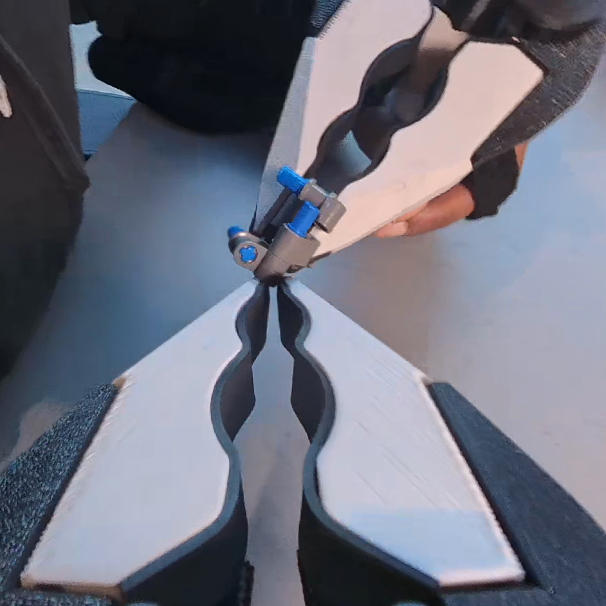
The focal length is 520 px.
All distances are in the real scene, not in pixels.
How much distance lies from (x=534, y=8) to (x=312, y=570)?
0.587ft

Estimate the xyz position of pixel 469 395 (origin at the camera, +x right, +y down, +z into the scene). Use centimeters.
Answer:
(7.0, 4.0, 22.0)

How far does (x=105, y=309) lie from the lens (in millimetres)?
245

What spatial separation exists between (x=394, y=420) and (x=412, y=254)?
19.6cm

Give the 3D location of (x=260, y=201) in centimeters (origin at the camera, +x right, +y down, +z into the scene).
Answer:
(-1.3, -3.0, 15.8)

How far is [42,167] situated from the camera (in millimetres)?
234

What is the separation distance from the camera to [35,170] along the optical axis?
0.746ft

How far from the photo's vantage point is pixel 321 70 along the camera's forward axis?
16.2cm

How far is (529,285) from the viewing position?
0.261 m

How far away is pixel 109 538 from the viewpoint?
6.5cm

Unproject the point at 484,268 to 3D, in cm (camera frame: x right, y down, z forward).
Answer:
(9.1, -1.6, 26.8)

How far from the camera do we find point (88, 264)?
0.265 meters

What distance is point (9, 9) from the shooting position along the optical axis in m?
0.227

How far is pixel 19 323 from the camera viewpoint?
0.725 ft
